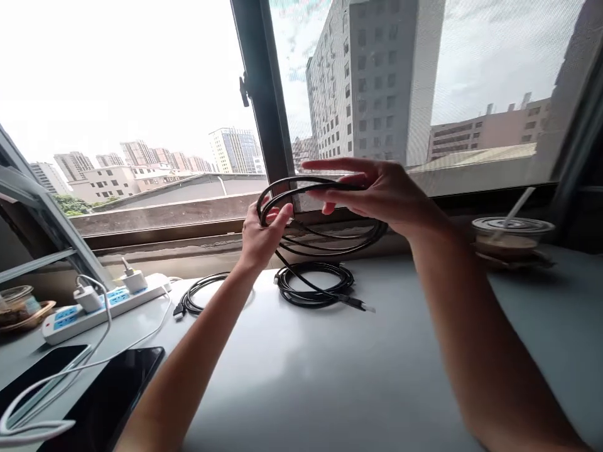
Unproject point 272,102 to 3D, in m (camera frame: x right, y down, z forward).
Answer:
(-0.065, -0.352, 0.422)

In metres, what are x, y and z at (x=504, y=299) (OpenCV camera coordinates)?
(0.384, 0.189, 0.451)

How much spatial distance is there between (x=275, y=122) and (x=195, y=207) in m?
0.349

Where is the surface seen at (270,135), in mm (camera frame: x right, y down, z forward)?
(-71, -270, 439)

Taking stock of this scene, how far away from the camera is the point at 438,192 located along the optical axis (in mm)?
1395

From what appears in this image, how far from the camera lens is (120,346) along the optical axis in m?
0.304

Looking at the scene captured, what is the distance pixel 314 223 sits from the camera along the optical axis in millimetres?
567

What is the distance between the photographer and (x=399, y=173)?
18.5cm

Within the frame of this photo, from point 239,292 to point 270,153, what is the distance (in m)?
0.398

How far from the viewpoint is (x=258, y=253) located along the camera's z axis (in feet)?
0.738

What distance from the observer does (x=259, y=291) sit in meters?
0.430

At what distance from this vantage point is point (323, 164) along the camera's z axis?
0.201 meters

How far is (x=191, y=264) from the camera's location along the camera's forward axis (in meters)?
0.521

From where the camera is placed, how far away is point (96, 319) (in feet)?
1.060
